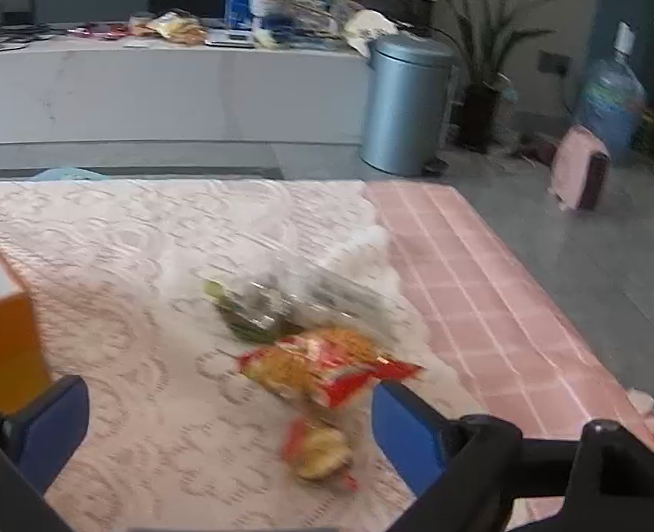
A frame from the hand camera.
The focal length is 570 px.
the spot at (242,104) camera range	5.7 ft
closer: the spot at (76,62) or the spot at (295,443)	The spot at (295,443)
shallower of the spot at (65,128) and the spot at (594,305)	The spot at (594,305)
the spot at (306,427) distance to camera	1.1 ft
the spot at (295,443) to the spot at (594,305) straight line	3.8 ft
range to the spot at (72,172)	3.8 ft
